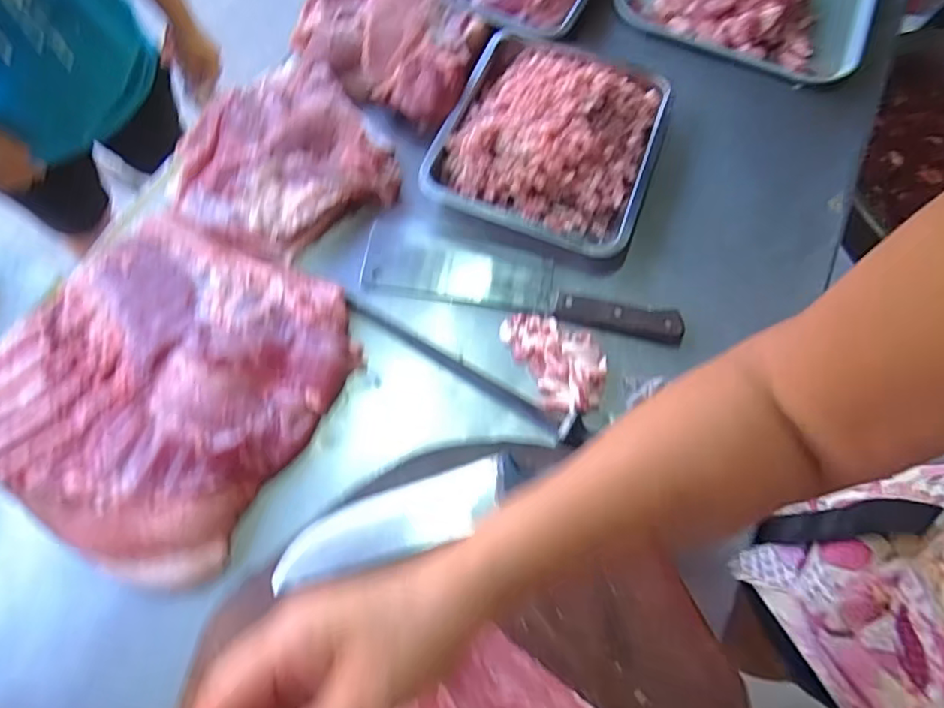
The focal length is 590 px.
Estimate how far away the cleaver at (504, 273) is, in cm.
67.6
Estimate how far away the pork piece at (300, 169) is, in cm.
71.8
